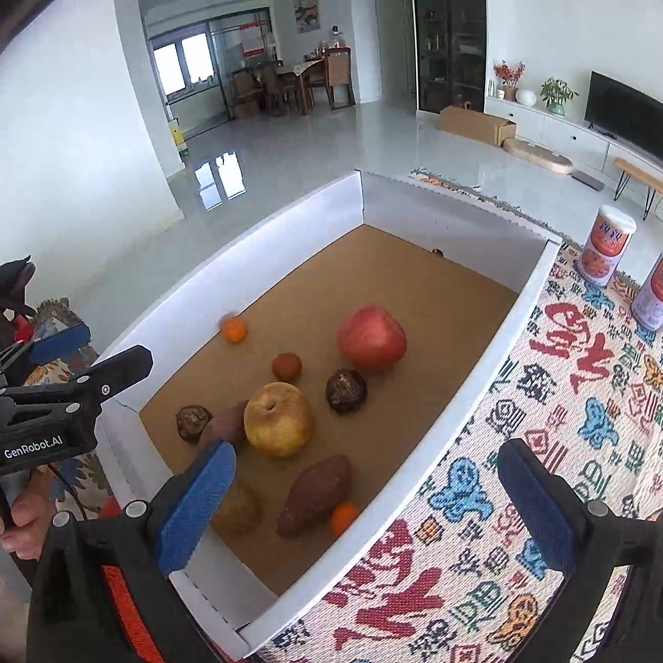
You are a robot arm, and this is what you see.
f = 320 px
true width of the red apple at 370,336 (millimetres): 66
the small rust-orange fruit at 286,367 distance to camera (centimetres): 30.9
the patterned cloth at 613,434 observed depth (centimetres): 26.2
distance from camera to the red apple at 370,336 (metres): 0.293
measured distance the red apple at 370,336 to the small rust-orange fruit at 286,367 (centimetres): 9.0
